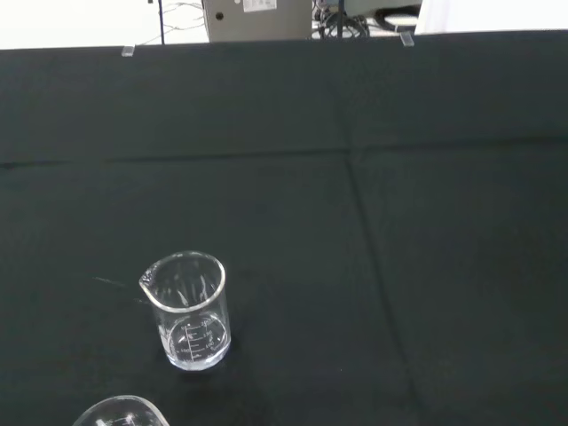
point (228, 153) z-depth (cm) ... 74.9
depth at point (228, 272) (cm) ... 59.6
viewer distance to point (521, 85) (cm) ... 87.5
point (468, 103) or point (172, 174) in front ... point (172, 174)
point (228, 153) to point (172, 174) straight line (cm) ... 8.3
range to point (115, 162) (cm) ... 73.5
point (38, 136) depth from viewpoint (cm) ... 77.9
